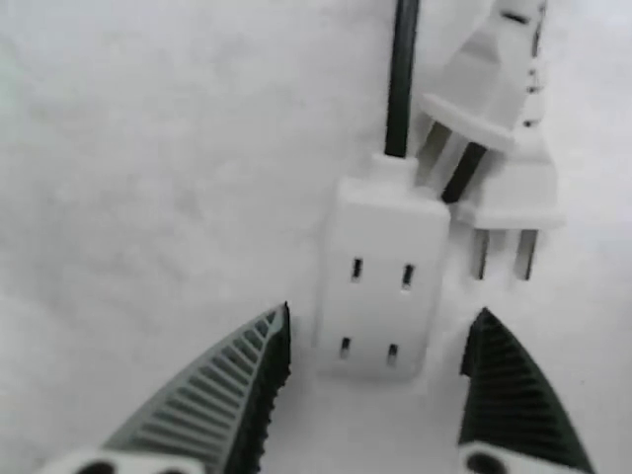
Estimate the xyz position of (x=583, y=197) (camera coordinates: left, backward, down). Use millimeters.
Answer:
(-68, -111, -8)

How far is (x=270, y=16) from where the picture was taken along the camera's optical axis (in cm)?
9.6

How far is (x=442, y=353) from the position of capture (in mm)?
129

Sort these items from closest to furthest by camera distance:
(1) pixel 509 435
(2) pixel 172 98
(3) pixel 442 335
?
(1) pixel 509 435 → (2) pixel 172 98 → (3) pixel 442 335

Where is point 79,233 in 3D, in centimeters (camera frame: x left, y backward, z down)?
(5.9, -11.7, 0.1)

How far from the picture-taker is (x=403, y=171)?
10.5 cm

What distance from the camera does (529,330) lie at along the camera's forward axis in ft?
0.412

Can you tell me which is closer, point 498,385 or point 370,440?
point 498,385

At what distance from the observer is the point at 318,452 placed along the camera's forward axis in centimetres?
14.3

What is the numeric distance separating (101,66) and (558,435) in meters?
0.118

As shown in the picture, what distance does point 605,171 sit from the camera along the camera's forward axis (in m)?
0.108

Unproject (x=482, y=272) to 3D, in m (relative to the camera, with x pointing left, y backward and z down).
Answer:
(-0.045, -0.115, 0.010)

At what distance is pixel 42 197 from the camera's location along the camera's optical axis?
0.371 ft

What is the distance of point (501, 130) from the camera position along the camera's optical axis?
3.64 inches

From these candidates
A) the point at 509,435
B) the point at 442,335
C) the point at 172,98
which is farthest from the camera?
the point at 442,335

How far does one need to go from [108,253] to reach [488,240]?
0.098 metres

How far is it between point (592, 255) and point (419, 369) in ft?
0.179

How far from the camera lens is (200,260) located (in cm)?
11.9

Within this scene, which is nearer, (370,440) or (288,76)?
(288,76)

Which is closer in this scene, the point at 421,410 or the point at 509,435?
the point at 509,435

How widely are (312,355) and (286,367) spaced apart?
0.010 m

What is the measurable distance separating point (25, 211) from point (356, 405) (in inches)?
4.18

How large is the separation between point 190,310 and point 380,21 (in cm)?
8.7
